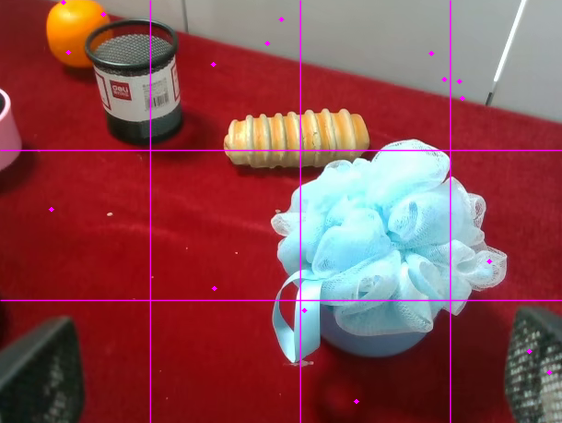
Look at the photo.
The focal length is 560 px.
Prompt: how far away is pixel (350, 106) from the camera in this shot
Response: 638 mm.

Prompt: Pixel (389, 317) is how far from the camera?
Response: 363 mm.

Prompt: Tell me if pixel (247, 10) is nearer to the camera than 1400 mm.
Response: Yes.

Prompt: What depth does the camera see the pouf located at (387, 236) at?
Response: 375 mm.

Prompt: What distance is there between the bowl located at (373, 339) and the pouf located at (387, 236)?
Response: 70 mm.

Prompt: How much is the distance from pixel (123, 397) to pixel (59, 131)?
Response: 315 mm.

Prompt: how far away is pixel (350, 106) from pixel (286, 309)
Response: 285 mm.

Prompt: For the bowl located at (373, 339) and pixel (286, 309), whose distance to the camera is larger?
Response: Pixel (286, 309).

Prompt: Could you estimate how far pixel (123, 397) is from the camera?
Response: 394 mm.

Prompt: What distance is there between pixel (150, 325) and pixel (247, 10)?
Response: 435 mm.

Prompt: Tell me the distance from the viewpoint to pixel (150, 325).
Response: 433 mm.

